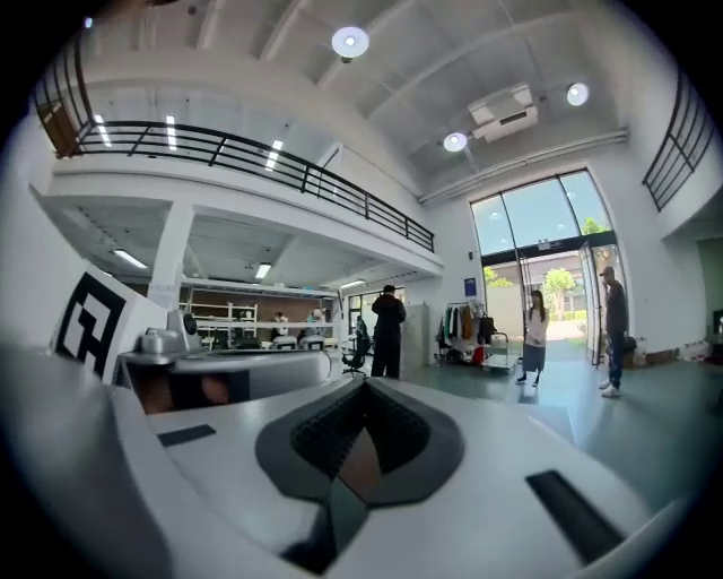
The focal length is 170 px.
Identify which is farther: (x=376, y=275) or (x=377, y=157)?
(x=376, y=275)

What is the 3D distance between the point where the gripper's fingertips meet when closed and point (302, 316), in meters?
7.080

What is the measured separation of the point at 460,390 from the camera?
91.02 inches

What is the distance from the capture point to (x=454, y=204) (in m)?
4.185

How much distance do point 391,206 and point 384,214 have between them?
0.743 feet

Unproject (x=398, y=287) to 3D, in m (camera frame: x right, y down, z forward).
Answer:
(1.008, -0.196, 5.401)

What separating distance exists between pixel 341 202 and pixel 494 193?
404.5 cm

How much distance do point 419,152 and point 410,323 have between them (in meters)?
4.748

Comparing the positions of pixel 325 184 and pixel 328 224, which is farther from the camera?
pixel 325 184

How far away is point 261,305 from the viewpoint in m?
5.699

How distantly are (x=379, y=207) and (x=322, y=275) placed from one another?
2469 mm

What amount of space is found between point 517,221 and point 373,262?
3.717 meters

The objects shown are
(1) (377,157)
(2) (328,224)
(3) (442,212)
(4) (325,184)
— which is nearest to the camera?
(2) (328,224)

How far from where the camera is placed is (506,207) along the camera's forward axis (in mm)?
3307

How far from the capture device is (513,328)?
314.3cm

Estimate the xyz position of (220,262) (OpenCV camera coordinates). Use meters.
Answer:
(-3.445, -0.732, 3.255)

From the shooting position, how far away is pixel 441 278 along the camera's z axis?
14.226 ft

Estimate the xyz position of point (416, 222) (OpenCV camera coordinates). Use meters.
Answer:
(1.232, -1.790, 3.968)

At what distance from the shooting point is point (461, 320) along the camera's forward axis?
11.633 feet

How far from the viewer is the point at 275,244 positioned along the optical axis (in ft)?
9.241

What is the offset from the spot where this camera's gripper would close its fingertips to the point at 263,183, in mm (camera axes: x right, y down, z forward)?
(-1156, -1296, 1442)

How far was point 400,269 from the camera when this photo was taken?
4.673 m

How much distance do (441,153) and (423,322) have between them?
4709 millimetres

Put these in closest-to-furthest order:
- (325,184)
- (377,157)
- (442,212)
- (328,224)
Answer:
(328,224) → (325,184) → (377,157) → (442,212)

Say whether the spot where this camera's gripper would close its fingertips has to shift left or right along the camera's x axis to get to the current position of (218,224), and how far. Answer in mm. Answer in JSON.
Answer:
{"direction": "left", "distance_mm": 2200}

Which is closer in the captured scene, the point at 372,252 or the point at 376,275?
the point at 372,252

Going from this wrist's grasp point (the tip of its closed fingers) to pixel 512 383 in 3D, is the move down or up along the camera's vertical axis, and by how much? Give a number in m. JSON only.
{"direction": "down", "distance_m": 1.430}
